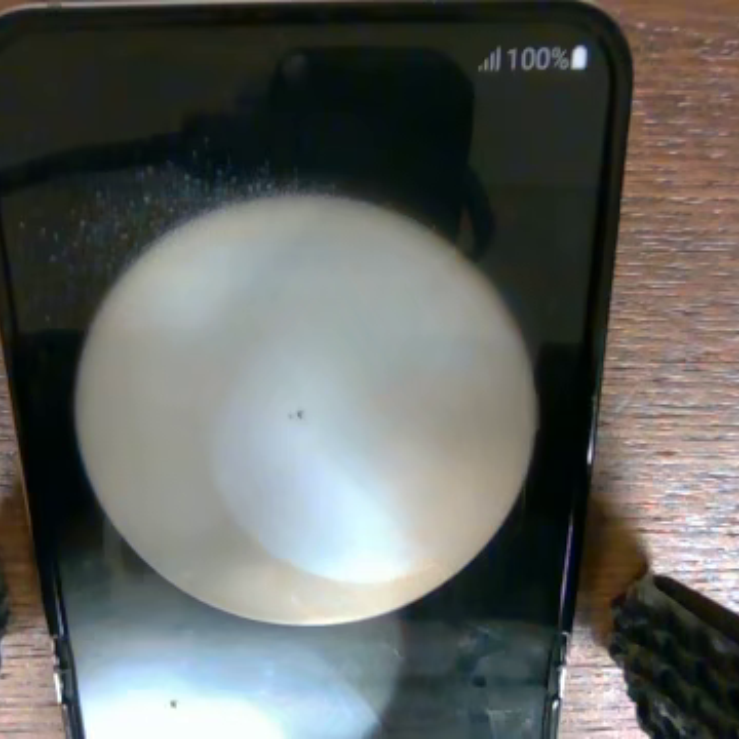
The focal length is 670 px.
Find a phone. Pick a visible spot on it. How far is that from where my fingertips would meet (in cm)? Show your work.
Where the fingertips would meet: pixel (319, 606), depth ≈ 9.5 cm
Phone: pixel (163, 111), depth ≈ 7.4 cm
Ahead = object depth − fingertip depth = 7.4 − 9.5 = -2.1 cm
Right of the fingertips ≈ -1.7 cm
Down from the fingertips ≈ -6.2 cm
Total distance = √(ahead² + right² + down²) = √((-2.1)² + (-1.7)² + (-6.2)²) = 6.8 cm
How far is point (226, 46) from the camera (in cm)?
7.2
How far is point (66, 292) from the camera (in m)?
0.079
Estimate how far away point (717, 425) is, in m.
0.089
